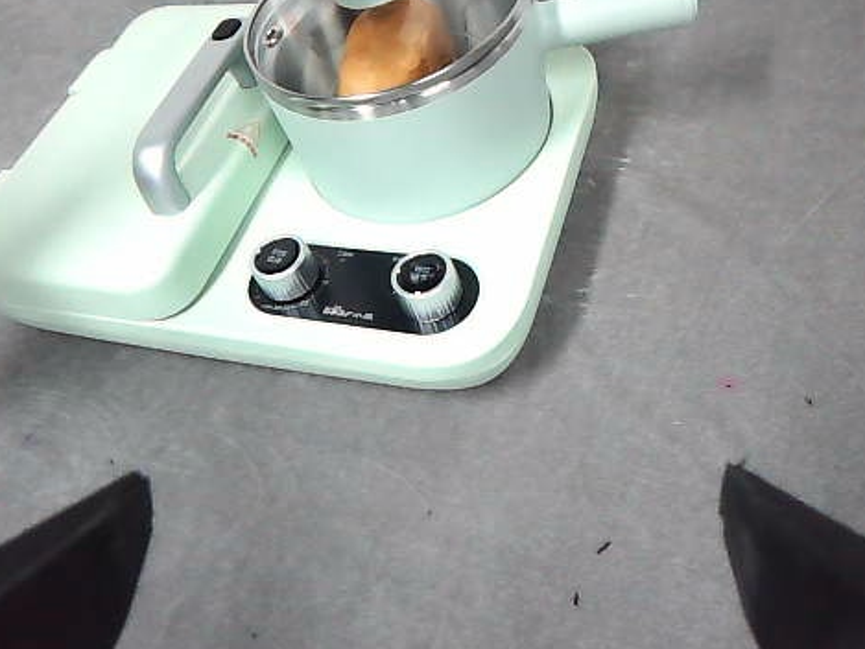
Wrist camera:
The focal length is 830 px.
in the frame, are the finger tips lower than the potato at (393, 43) Yes
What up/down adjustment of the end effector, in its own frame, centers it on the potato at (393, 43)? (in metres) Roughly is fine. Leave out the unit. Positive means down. -0.04
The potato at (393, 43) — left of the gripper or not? Yes
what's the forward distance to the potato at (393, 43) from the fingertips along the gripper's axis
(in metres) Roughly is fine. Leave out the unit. 0.35
